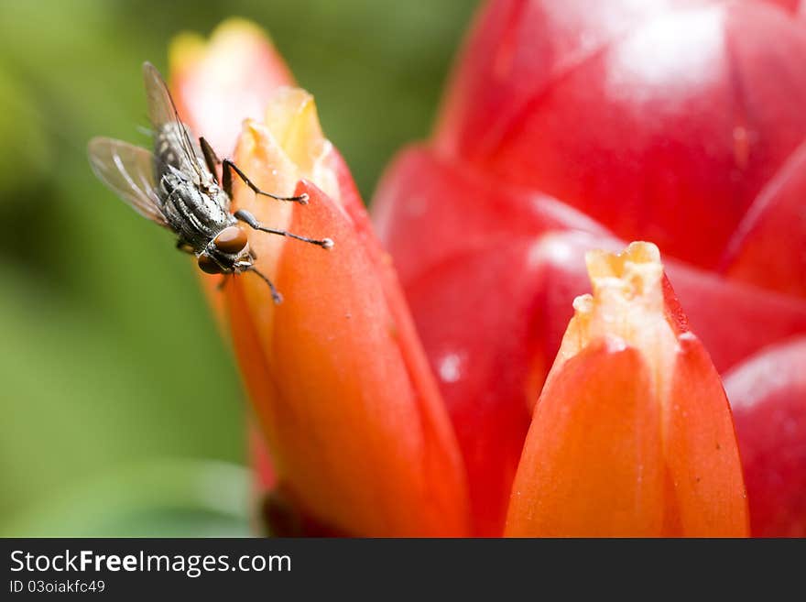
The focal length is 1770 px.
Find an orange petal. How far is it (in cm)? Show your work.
Position in the image: (338, 351)
Opposite edges: (276, 98), (397, 534)
Apparent size = √((397 - 276)² + (534 - 98)²) = 452 px
Actual size ≈ 1.6 cm
Depth = focal length × actual size / apparent size = 1770 × 1.6 / 452 = 6.3 cm
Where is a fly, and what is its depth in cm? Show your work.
Position in the image: (187, 189)
Opposite edges: (95, 137), (280, 297)
Apparent size = √((280 - 95)² + (297 - 137)²) = 245 px
Actual size ≈ 1.0 cm
Depth = focal length × actual size / apparent size = 1770 × 1.0 / 245 = 7.2 cm
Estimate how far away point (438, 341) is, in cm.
6.7
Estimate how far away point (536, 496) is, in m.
0.059
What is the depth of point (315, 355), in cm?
6.2
